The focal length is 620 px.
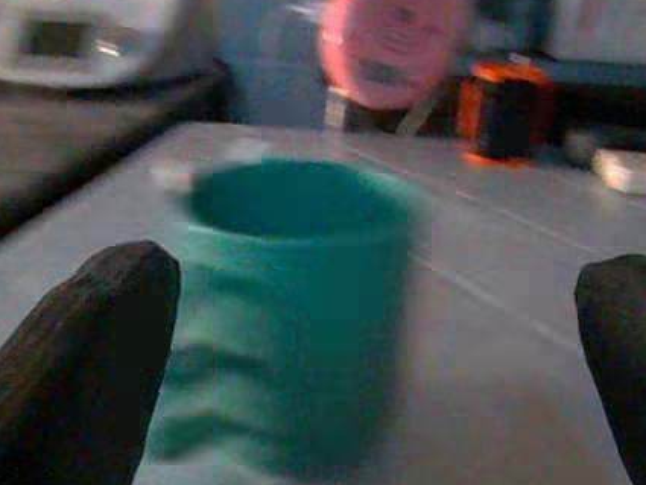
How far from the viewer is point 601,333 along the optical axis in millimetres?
94

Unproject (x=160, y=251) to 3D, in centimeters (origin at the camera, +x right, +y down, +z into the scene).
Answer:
(-2.5, 0.1, 9.6)

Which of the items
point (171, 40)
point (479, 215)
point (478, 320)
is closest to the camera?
point (478, 320)

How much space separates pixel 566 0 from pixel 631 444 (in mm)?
601

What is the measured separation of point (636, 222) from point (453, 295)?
196 millimetres

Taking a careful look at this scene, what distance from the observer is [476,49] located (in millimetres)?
638

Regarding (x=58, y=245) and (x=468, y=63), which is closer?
(x=58, y=245)

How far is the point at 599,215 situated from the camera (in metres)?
0.459

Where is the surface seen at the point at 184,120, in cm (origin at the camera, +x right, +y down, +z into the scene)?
(-18.1, -15.8, 79.6)

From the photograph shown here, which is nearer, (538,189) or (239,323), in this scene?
(239,323)

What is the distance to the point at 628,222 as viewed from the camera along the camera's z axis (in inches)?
17.64

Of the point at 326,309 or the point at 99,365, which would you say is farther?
the point at 326,309

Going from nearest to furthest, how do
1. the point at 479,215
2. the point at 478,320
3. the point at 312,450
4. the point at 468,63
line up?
the point at 312,450
the point at 478,320
the point at 479,215
the point at 468,63

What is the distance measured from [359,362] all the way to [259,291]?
40 mm

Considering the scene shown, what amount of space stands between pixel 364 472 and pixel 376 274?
8.2 cm

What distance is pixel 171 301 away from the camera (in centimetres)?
9.9

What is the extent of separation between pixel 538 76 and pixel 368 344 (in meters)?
0.437

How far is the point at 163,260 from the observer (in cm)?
9.6

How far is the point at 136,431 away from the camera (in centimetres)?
8.2

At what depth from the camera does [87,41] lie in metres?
0.735

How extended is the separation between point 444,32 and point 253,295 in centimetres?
48.8

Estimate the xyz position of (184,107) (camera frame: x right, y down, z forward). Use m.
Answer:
(-0.180, -0.175, 0.791)

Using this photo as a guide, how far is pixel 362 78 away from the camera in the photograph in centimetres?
58.4
